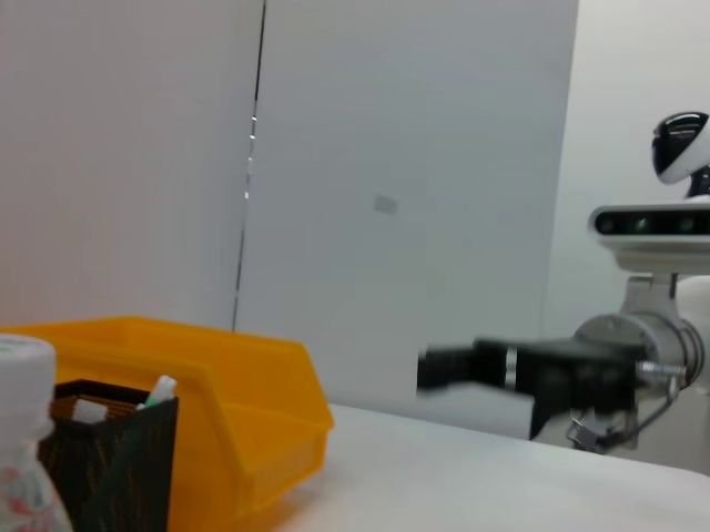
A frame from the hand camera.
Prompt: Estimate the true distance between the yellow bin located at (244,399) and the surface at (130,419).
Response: Looks like 22.2 cm.

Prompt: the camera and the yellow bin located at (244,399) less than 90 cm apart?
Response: Yes.

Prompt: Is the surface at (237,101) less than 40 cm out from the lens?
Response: No.

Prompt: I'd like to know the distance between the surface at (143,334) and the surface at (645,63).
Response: 213.6 cm

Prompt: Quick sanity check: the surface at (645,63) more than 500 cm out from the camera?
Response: No.

